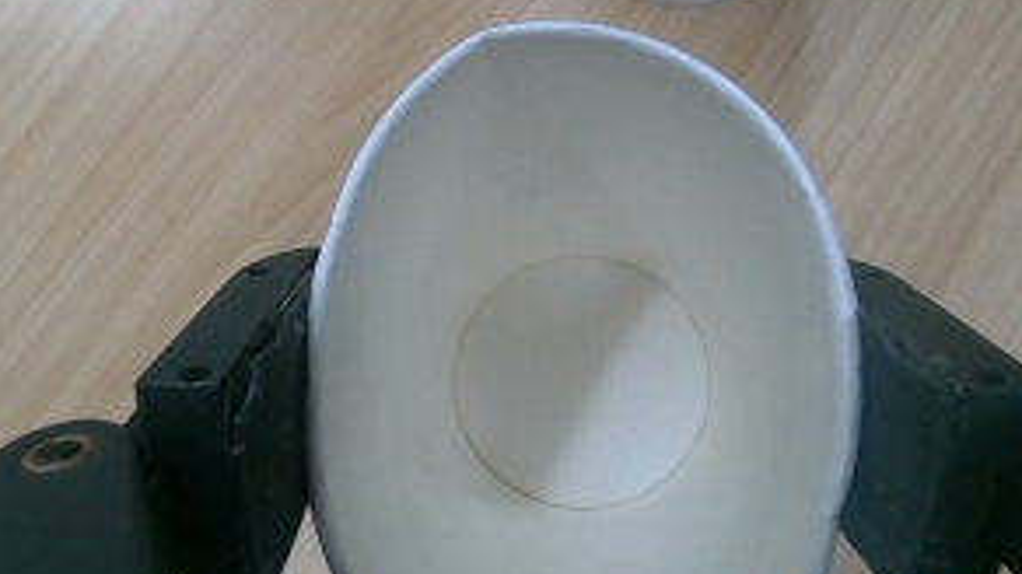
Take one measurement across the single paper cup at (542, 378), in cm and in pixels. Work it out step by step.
Physical size ≈ 6.3 cm
Edges: (313, 378), (859, 378)
Size in the image = 859 − 313 = 546 px
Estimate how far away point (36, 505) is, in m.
0.063
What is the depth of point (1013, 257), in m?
0.192
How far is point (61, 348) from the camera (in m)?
0.244
